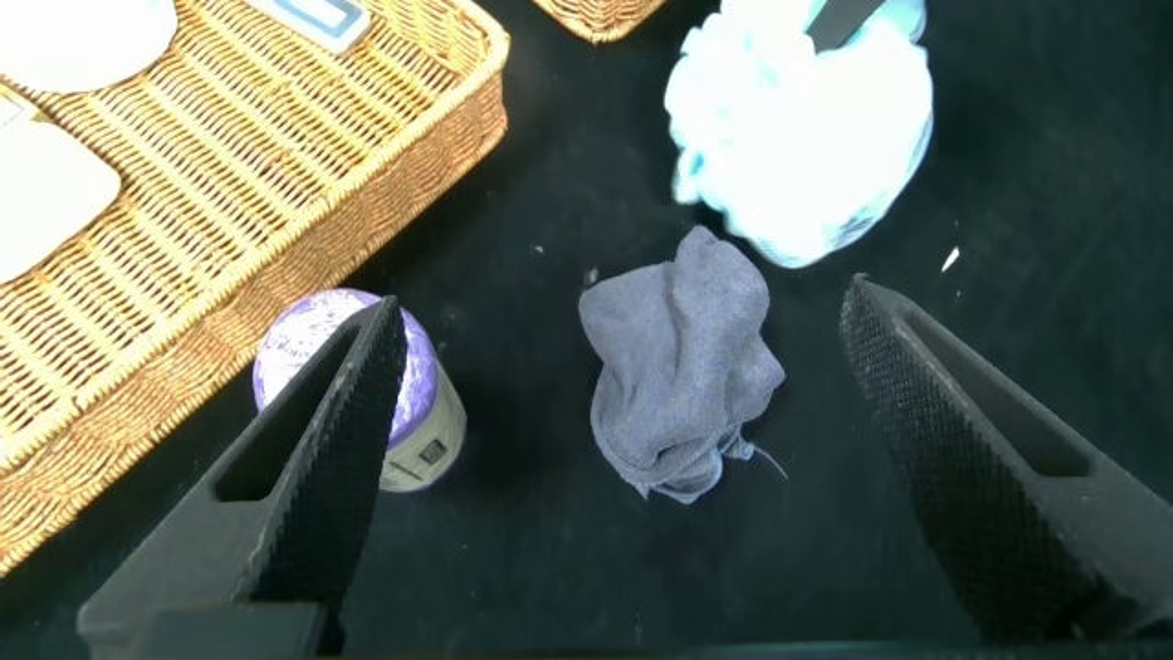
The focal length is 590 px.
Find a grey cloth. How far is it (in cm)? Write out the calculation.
Location: (673, 314)
Edge pixels: (629, 274), (735, 457)
Apparent size = √((735 - 629)² + (457 - 274)²) = 211 px
Physical size ≈ 11.1 cm
Depth = focal length × physical size / apparent size = 590 × 11.1 / 211 = 31.0 cm
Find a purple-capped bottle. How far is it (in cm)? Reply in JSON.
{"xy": [429, 422], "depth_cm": 22.0}
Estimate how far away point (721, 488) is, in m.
0.307
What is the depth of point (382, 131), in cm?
35.7
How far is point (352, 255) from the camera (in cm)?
32.1
